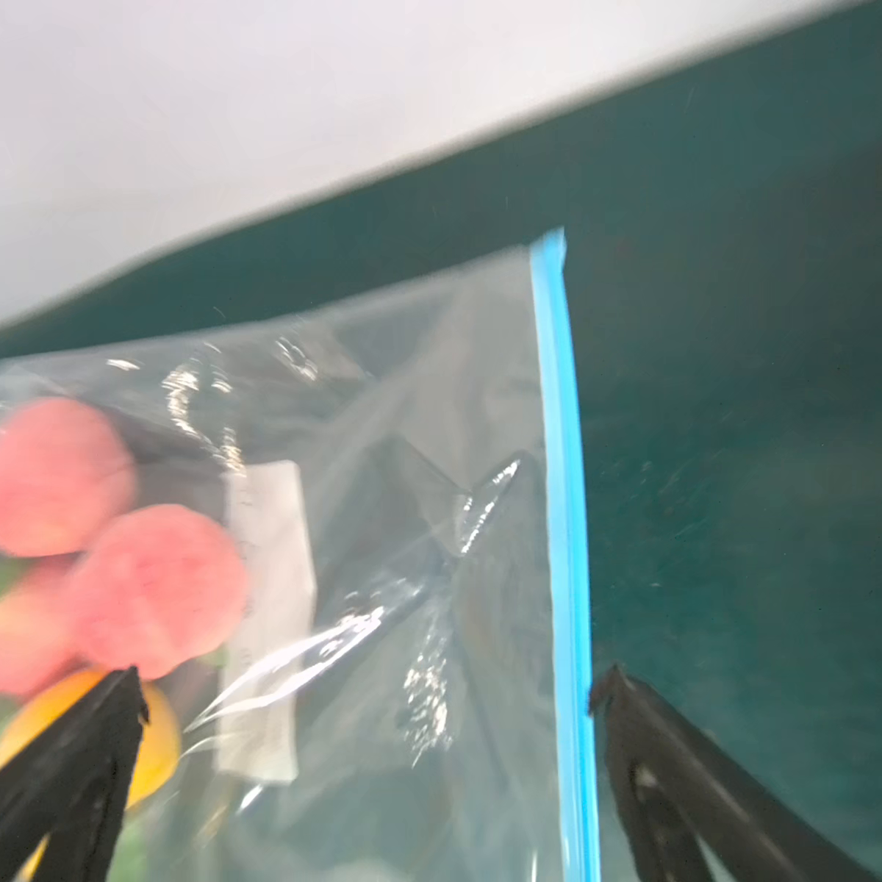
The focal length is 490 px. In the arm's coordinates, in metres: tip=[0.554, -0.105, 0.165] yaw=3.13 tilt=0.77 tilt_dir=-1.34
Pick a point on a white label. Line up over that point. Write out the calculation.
White label: at (279, 611)
Going straight down, the gripper lands at: (448, 630)
Offset right in the picture ~ -0.085 m
Offset up in the picture ~ 0.008 m
Picture right, in the arm's axes = (cos(yaw), sin(yaw)) = (cos(3.13), sin(3.13)) = (-1.000, 0.012)
Picture up, in the arm's axes = (-sin(yaw), cos(yaw)) = (-0.012, -1.000)
Move = offset right * picture right + offset up * picture up = -0.085 * (-1.000, 0.012) + 0.008 * (-0.012, -1.000) = (0.085, -0.009) m
Goal = tip + move = (0.554, -0.105) + (0.085, -0.009) = (0.639, -0.114) m
Distance to move = sqrt(0.085**2 + (-0.009)**2) = 0.085 m
Lined up before the move (within 0.02 m)? 0.085 >= 0.02, so no
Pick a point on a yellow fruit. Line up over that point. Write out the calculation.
Yellow fruit: at (158, 739)
Going straight down, the gripper lands at: (448, 630)
Offset right in the picture ~ -0.141 m
Offset up in the picture ~ -0.048 m
Picture right, in the arm's axes = (cos(yaw), sin(yaw)) = (cos(3.13), sin(3.13)) = (-1.000, 0.012)
Picture up, in the arm's axes = (-sin(yaw), cos(yaw)) = (-0.012, -1.000)
Move = offset right * picture right + offset up * picture up = -0.141 * (-1.000, 0.012) + (-0.048) * (-0.012, -1.000) = (0.142, 0.046) m
Goal = tip + move = (0.554, -0.105) + (0.142, 0.046) = (0.696, -0.059) m
Distance to move = sqrt(0.142**2 + 0.046**2) = 0.149 m
Lined up before the move (within 0.02 m)? 0.149 >= 0.02, so no
